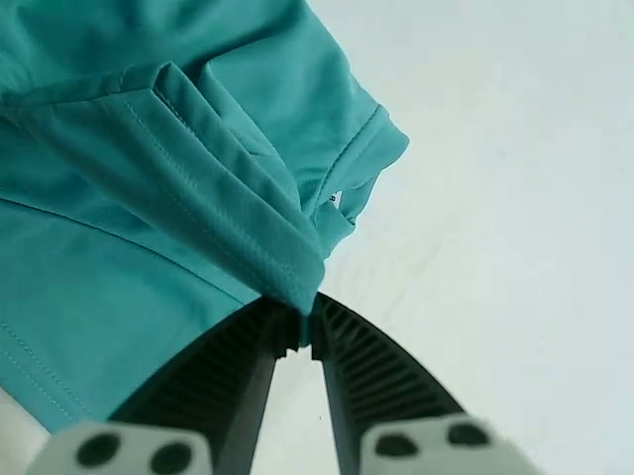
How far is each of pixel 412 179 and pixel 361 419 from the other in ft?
0.66

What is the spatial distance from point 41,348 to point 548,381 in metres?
0.32

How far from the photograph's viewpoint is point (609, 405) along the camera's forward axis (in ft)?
1.16

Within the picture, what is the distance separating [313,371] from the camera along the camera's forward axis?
244mm

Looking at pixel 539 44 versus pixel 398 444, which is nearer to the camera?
pixel 398 444

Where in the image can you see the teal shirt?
[149, 178]

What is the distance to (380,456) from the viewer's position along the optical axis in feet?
0.23

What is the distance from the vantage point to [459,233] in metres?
0.28

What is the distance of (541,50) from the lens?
31.0 cm

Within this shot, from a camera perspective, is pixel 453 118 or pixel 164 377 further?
pixel 453 118

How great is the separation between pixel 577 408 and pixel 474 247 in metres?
0.16

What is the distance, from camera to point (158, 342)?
0.21 metres

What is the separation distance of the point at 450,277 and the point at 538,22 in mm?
188

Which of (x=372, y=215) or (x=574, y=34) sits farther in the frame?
(x=574, y=34)

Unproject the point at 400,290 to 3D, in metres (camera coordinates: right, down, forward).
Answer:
(0.044, 0.031, 0.267)

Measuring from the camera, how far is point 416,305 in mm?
272

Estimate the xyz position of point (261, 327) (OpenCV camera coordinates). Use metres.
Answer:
(-0.017, 0.023, 0.114)

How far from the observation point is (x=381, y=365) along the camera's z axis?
9.8 centimetres
